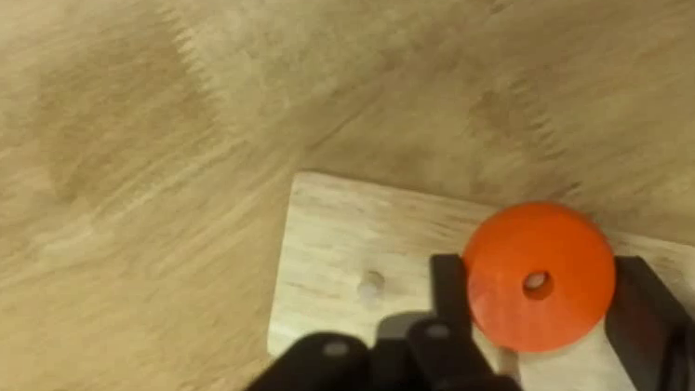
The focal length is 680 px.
Can you tell how far pixel 150,365 is from the camera?
A: 385 mm
B: 214 mm
Answer:
B: 214 mm
Which is the closer of the two, pixel 487,121 or the orange disk seen at 539,232?
A: the orange disk seen at 539,232
B: pixel 487,121
Answer:
A: the orange disk seen at 539,232
Report the depth value at pixel 216,85.
A: 205 mm
B: 127 mm
C: 332 mm
Answer:
A: 205 mm
